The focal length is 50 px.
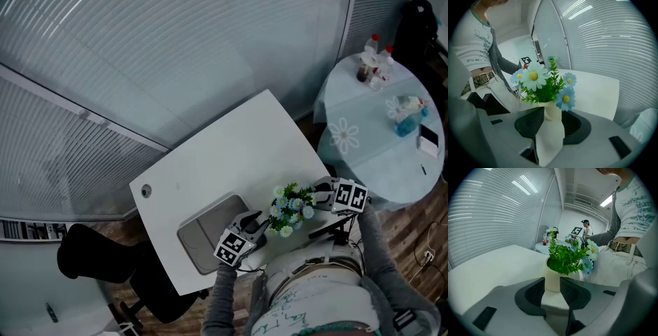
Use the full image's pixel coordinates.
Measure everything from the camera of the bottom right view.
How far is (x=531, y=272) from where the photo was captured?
7.69 inches

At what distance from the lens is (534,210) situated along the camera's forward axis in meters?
0.587

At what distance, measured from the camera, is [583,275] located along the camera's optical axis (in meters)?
0.230

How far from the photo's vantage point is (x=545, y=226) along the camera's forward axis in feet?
3.824

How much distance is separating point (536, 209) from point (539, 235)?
0.499 metres

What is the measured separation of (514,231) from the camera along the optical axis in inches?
17.30

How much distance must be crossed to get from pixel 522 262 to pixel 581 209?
11.518ft

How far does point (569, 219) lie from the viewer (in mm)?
2603

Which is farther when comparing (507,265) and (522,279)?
(507,265)

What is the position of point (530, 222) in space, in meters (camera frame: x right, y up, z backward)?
(-0.325, 0.427, -0.622)

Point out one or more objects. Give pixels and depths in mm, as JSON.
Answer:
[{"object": "pot", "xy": [553, 279], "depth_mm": 131}]

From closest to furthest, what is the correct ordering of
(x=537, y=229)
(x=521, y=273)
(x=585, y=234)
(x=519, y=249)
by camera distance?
1. (x=521, y=273)
2. (x=585, y=234)
3. (x=519, y=249)
4. (x=537, y=229)

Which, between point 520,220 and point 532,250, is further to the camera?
point 532,250

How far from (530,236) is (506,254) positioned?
573mm

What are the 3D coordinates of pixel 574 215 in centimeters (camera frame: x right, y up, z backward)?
(127.1, 222.2, -251.1)

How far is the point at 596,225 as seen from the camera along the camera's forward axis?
2.406 m

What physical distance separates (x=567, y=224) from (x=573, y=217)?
0.555 m

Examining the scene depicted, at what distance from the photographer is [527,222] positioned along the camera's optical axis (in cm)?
58.0
